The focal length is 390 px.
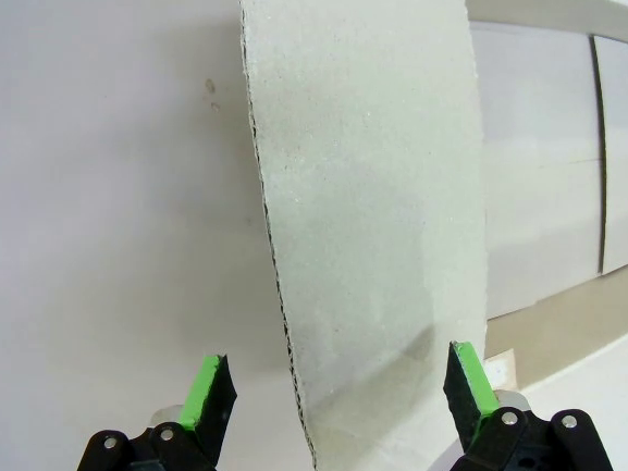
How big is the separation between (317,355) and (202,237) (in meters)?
0.143

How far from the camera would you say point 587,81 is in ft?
0.958

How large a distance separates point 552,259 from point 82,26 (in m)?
0.428

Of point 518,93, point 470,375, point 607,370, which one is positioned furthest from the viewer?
point 518,93

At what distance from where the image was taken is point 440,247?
0.164 meters

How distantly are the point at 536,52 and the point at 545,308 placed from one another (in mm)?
226

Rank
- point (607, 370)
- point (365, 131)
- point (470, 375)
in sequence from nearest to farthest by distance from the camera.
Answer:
point (470, 375) → point (365, 131) → point (607, 370)

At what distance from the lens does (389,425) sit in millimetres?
163

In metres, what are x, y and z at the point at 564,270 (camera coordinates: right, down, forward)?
(0.239, 0.032, 0.325)

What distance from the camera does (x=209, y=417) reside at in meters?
0.106

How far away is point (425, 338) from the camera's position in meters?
0.168

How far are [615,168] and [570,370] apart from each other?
0.724 ft

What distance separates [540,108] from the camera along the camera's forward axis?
0.944 ft

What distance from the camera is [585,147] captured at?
11.98 inches

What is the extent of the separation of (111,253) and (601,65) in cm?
46.0

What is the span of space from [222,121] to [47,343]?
0.712 feet

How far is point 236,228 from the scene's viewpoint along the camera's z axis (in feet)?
0.864

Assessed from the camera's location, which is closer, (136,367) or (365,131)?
(365,131)

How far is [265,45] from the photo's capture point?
121mm

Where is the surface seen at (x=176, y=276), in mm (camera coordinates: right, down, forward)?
(-95, 29, 262)

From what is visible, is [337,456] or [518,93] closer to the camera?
[337,456]

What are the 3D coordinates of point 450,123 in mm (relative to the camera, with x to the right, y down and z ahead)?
(58, -47, 157)
